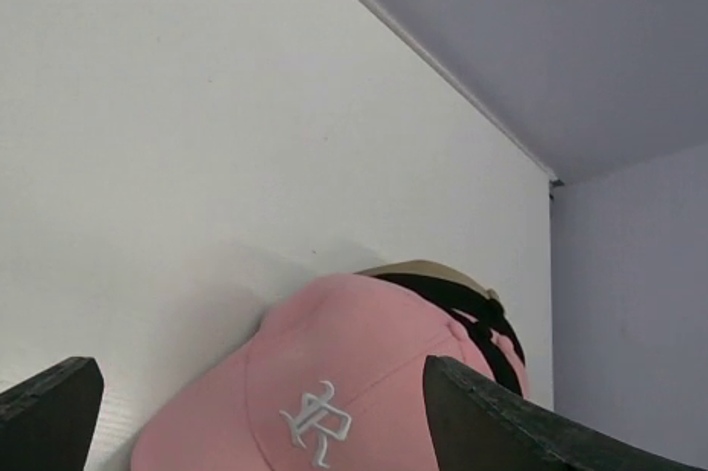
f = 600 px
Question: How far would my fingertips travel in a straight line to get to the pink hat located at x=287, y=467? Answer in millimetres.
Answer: about 230 millimetres

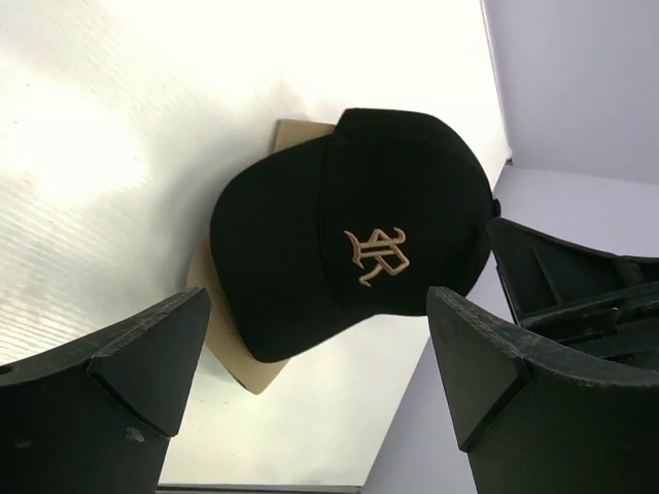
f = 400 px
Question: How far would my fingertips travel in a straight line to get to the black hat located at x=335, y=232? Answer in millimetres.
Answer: about 139 millimetres

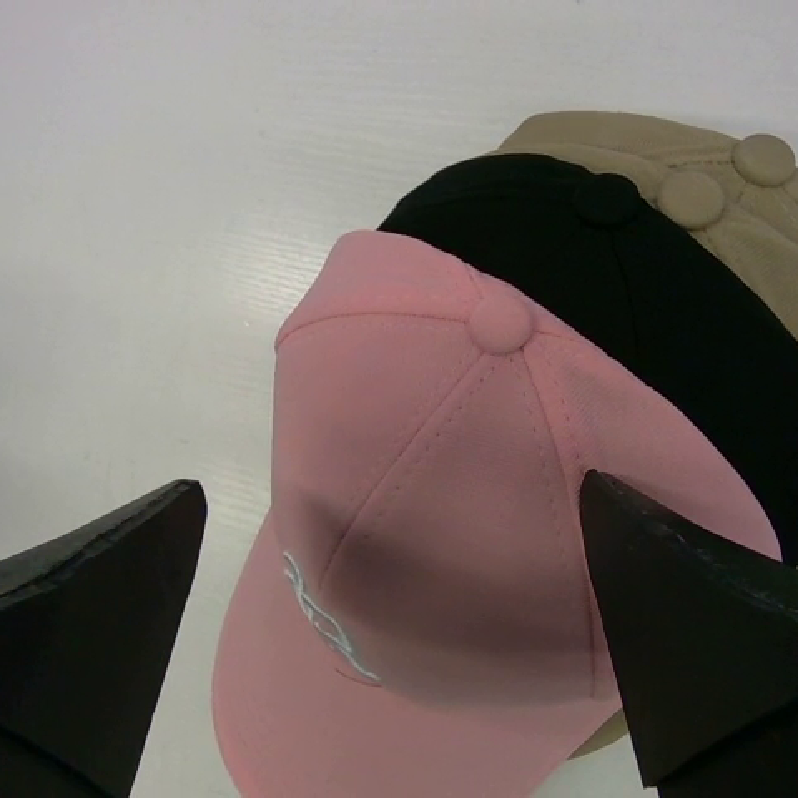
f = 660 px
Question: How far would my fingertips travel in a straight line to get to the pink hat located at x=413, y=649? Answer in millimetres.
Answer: about 61 millimetres

